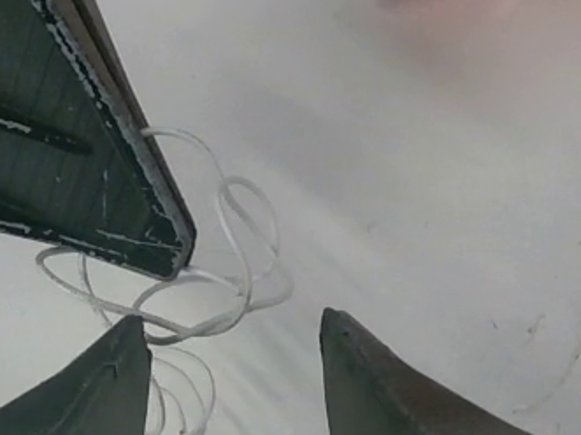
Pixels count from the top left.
Looking through the camera, point (460, 211) is about 280mm away.
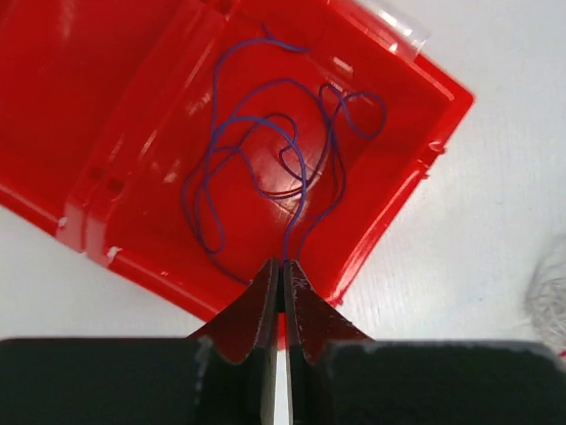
Looking through the camera, point (169, 178) is about 244mm away.
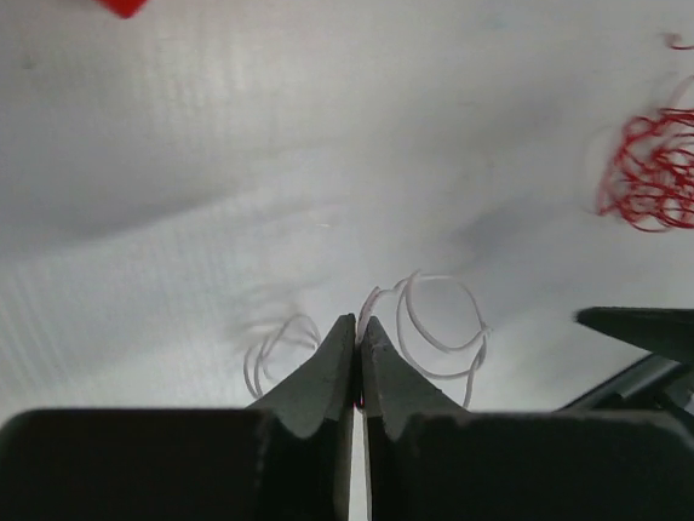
Looking through the camera, point (211, 86) is about 167mm away.
